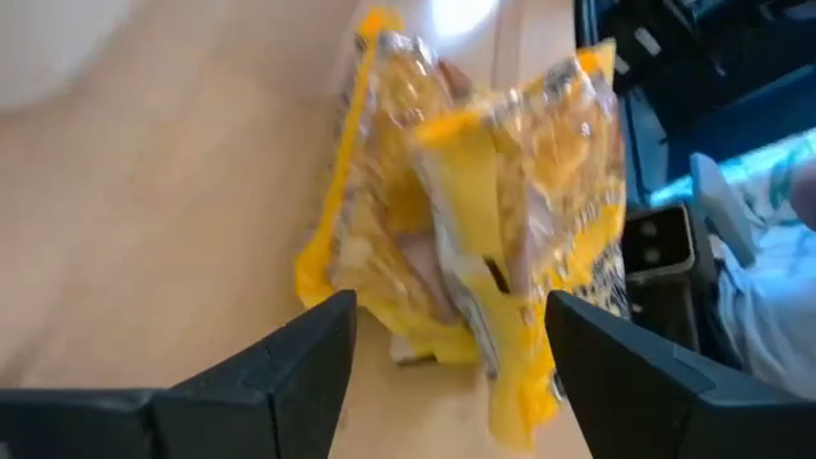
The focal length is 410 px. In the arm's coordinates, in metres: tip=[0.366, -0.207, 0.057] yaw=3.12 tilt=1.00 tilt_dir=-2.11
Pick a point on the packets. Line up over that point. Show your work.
Packets: pixel (472, 230)
Spot straight below the gripper: (339, 345)
Error right in the picture ≈ 0.012 m
Error up in the picture ≈ 0.026 m
Picture right, in the arm's axes = (cos(yaw), sin(yaw)) = (cos(3.12), sin(3.12)) = (-1.000, 0.022)
Picture up, in the arm's axes = (-sin(yaw), cos(yaw)) = (-0.022, -1.000)
Move = error right × picture right + error up × picture up = 0.012 × (-1.000, 0.022) + 0.026 × (-0.022, -1.000) = (-0.013, -0.026) m
Target = tip + move = (0.366, -0.207) + (-0.013, -0.026) = (0.353, -0.233) m
Distance to move = √((-0.013)² + (-0.026)²) = 0.029 m
Lined up to begin with (within 0.02 m)? 0.029 ≥ 0.02, so no
